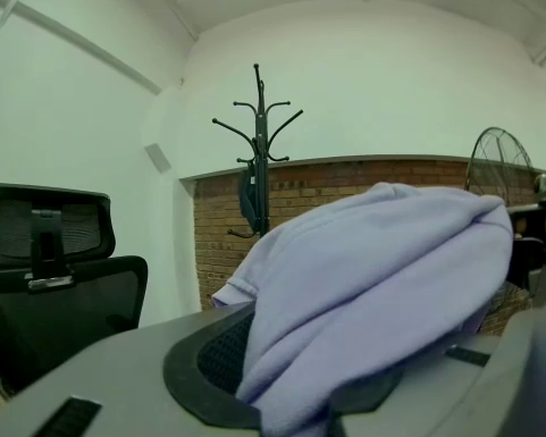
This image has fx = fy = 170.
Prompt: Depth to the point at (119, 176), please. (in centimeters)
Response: 85 cm.

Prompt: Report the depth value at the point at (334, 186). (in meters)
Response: 0.99 m.

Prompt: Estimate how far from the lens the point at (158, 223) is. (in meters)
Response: 1.12 m.

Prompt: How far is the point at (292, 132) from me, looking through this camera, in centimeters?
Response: 92 cm.

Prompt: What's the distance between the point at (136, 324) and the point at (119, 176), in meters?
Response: 0.91 m.

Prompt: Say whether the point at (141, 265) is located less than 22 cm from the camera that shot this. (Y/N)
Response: N.

